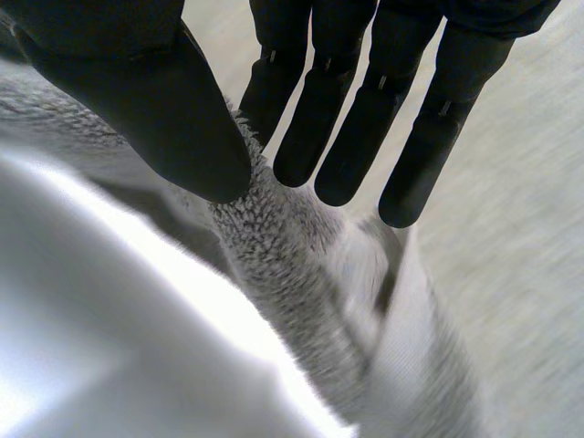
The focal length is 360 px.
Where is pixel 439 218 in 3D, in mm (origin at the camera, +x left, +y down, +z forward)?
(-242, 4, 578)

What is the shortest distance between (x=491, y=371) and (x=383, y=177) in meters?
0.351

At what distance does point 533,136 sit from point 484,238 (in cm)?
17.3

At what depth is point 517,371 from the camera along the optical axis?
1.814 ft

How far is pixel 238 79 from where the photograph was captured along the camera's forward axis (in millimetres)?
649

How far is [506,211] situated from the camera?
556mm

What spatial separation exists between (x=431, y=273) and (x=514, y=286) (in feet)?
0.407

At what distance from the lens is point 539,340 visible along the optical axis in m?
0.546

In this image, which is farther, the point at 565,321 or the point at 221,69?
the point at 221,69

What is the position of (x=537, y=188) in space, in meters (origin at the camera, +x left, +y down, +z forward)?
(-0.381, -0.043, 0.548)

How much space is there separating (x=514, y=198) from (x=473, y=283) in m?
0.147

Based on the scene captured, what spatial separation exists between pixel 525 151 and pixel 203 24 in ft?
1.947

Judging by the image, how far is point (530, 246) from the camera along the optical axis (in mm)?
549

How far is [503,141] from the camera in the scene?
0.557 metres

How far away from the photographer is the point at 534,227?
54.8 cm

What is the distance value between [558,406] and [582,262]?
222mm

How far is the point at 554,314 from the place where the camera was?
54.2 cm

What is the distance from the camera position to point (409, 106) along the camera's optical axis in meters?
0.589

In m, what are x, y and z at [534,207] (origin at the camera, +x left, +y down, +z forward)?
(-0.378, -0.013, 0.548)
